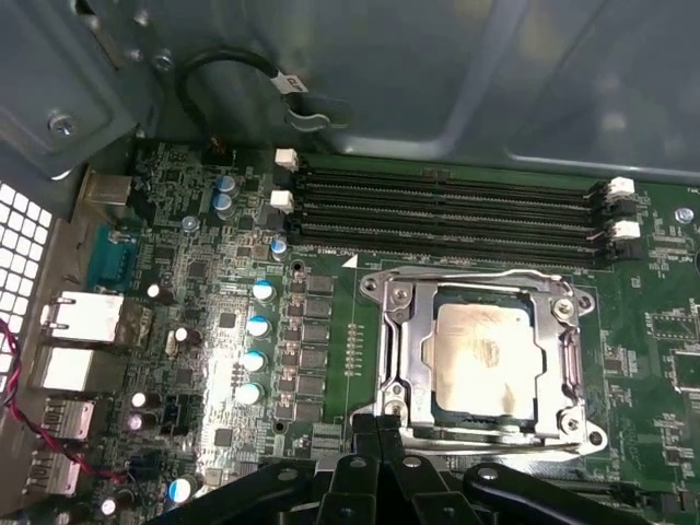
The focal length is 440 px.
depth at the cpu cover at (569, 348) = 0.18 meters
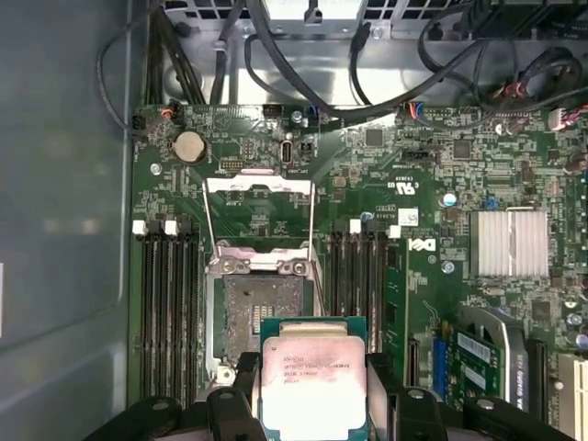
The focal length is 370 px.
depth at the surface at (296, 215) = 0.24 meters
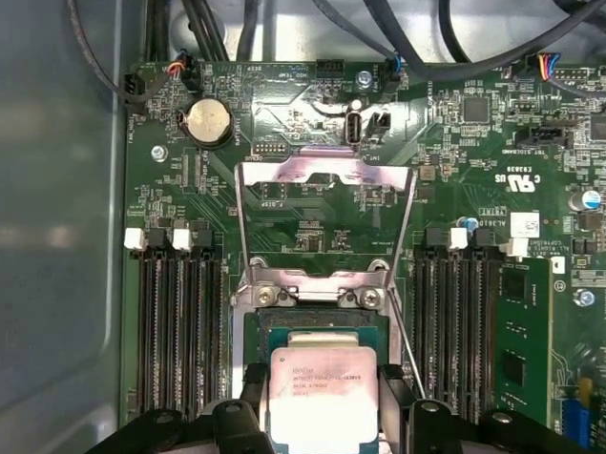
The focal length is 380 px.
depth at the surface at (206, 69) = 0.18 meters
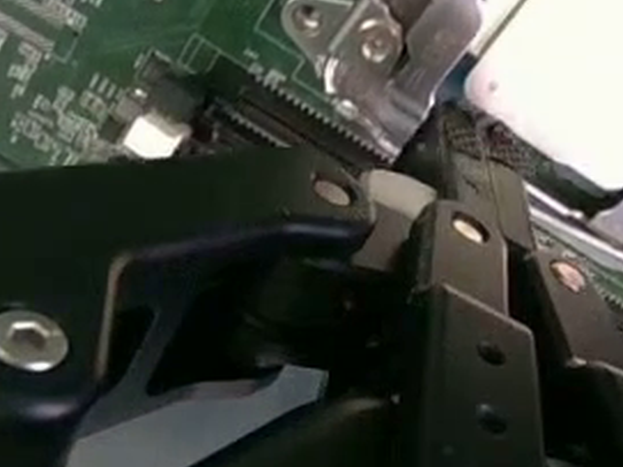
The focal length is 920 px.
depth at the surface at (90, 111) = 0.18 meters
